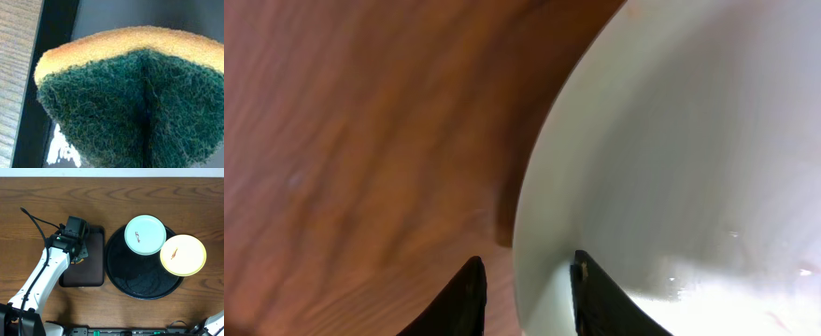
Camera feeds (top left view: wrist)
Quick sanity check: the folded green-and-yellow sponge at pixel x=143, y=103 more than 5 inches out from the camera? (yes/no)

no

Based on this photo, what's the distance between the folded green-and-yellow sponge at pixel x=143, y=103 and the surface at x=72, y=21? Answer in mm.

128 millimeters

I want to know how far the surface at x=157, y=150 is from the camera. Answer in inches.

2.9 inches

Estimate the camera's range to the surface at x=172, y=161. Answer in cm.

7.2 centimeters

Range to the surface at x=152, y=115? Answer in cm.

7.5 centimeters

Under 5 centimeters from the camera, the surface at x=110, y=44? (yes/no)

no

